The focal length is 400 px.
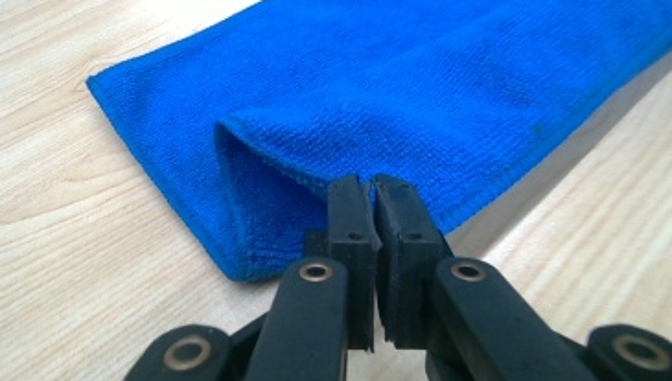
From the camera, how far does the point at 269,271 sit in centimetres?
12.7

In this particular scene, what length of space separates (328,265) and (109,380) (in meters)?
0.099

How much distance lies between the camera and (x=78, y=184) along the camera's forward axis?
16.5 cm

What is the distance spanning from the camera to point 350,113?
0.140 metres

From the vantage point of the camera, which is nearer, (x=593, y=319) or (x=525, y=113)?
(x=593, y=319)

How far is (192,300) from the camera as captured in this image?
138 mm

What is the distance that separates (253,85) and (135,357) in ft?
0.406

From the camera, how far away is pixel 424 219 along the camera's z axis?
0.084 m

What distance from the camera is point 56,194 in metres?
0.162

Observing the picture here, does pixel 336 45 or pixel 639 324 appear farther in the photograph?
pixel 336 45

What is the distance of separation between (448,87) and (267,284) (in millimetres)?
109

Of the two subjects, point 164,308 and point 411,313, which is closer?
point 411,313

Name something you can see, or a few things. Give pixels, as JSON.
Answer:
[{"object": "cloth", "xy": [415, 85]}]

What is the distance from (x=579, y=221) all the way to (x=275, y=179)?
116 mm

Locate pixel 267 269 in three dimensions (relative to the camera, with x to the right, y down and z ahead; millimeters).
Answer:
(-22, 25, 127)

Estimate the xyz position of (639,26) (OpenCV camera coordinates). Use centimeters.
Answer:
(15.1, -8.2, 20.1)

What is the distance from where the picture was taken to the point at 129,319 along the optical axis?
0.135m

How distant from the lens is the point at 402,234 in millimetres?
79
